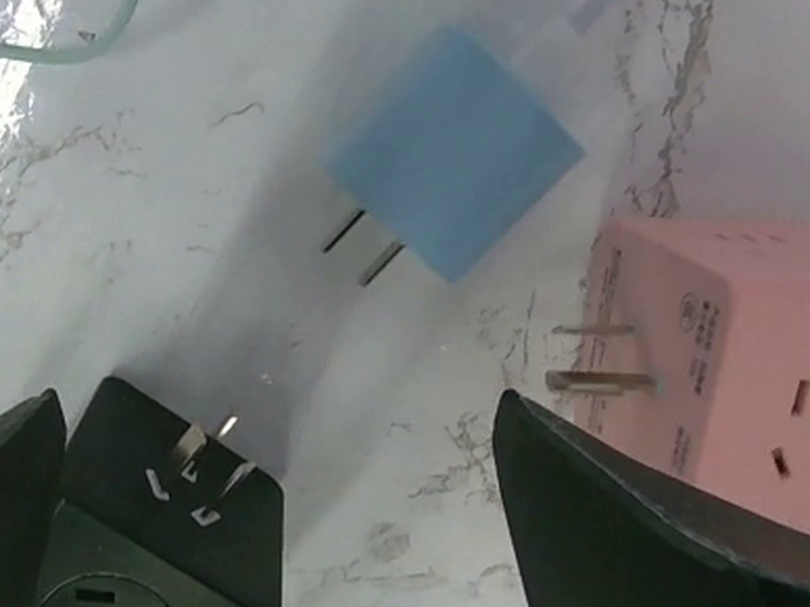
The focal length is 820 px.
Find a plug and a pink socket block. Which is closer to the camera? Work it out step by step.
Plug: pixel (460, 149), depth ≈ 17.8 cm
Pink socket block: pixel (798, 343), depth ≈ 15.5 cm
Depths: 15.5 < 17.8
Closer: pink socket block
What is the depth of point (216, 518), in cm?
19.4
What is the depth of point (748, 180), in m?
0.205
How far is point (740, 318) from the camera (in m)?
0.158
